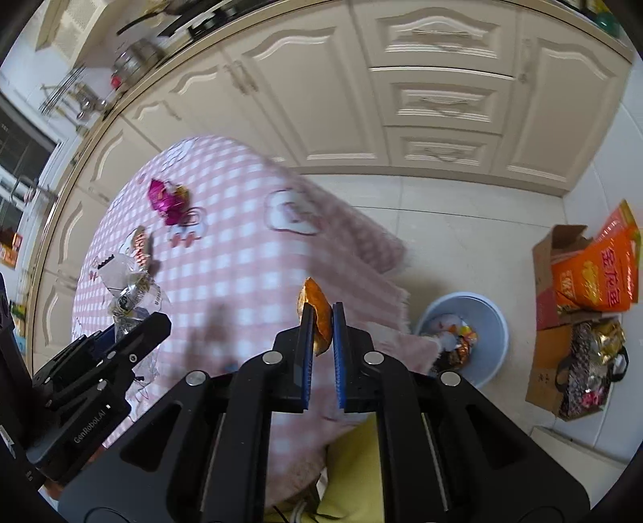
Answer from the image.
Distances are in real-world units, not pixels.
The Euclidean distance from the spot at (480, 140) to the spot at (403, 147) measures 282 mm.
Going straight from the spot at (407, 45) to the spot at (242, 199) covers 577 mm.
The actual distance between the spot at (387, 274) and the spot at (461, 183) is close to 711 mm.
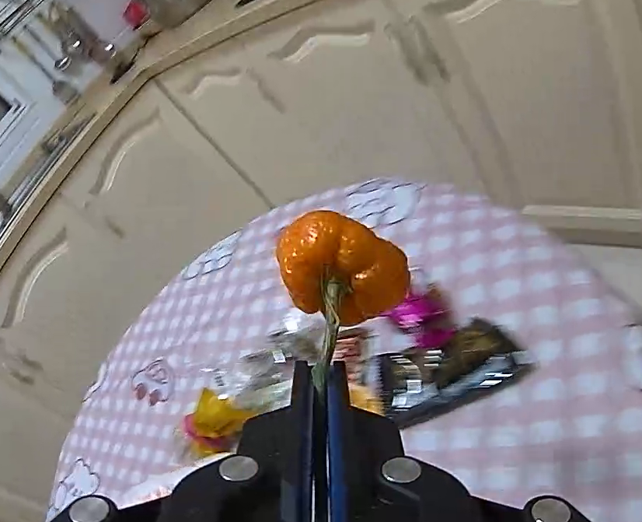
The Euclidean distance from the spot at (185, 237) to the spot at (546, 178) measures 998 mm.
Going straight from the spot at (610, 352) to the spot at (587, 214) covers 831 mm.
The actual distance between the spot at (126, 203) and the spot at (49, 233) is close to 238 mm.
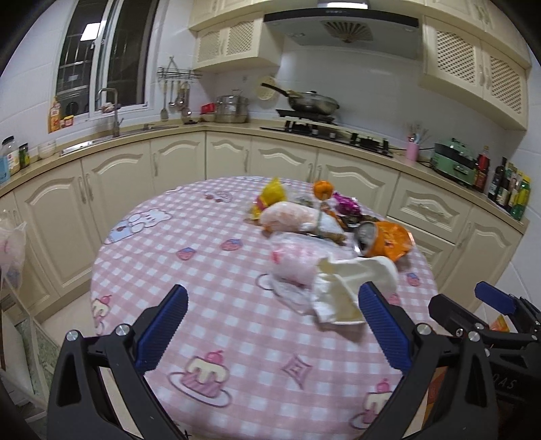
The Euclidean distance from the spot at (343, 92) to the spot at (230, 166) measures 964 mm.
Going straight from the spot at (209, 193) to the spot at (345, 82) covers 1361 mm.
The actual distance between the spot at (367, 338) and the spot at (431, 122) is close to 1461 mm.
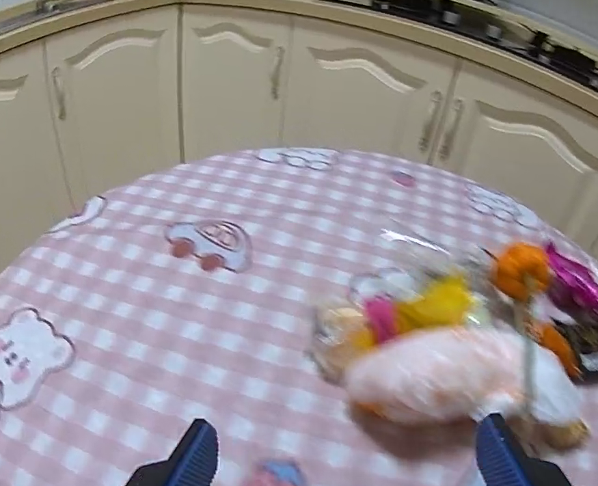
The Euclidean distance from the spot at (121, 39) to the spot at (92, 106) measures 197 mm.
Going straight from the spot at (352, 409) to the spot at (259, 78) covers 1002 mm.
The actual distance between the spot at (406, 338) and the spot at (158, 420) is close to 129 mm.
